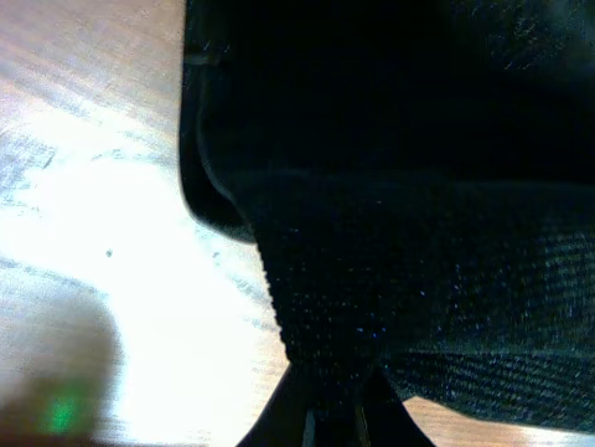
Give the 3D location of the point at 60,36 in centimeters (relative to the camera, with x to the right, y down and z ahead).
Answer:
(-9.7, -7.7, 17.4)

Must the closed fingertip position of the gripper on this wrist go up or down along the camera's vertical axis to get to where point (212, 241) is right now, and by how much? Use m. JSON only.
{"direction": "up", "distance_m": 0.024}

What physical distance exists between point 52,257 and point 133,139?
71mm

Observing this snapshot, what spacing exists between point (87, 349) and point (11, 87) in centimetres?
13.5

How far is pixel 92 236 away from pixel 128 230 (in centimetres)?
1.6

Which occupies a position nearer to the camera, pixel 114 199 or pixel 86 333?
pixel 114 199

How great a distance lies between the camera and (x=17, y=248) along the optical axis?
200 mm

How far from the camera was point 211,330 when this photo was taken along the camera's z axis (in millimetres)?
244

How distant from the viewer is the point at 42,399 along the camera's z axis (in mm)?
232

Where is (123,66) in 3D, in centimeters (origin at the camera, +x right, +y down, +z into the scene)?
(-7.6, -6.9, 18.4)

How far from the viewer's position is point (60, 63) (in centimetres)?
17.8

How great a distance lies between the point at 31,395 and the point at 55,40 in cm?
18.2

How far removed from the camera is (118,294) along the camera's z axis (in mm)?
221

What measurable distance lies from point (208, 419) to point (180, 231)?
133mm

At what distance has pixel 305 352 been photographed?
8.2 cm

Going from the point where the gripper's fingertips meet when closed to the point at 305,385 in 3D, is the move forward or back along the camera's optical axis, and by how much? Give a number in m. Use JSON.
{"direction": "back", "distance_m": 0.021}

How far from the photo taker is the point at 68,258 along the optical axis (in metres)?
0.208

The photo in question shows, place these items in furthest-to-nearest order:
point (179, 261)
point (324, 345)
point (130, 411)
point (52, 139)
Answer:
point (130, 411)
point (179, 261)
point (52, 139)
point (324, 345)

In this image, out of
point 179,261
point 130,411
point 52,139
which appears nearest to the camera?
point 52,139

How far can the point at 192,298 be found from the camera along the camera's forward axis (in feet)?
0.765

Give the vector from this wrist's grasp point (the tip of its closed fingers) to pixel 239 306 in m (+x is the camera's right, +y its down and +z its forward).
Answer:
(-0.041, 0.015, 0.148)

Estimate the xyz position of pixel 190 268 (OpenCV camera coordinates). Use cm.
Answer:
(-5.8, 2.5, 22.6)

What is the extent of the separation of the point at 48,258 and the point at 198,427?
5.64 inches

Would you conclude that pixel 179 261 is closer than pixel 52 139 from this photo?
No

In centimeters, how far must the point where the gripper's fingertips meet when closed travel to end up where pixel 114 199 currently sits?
15.2

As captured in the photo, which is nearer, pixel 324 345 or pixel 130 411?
pixel 324 345

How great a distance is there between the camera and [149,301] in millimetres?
227
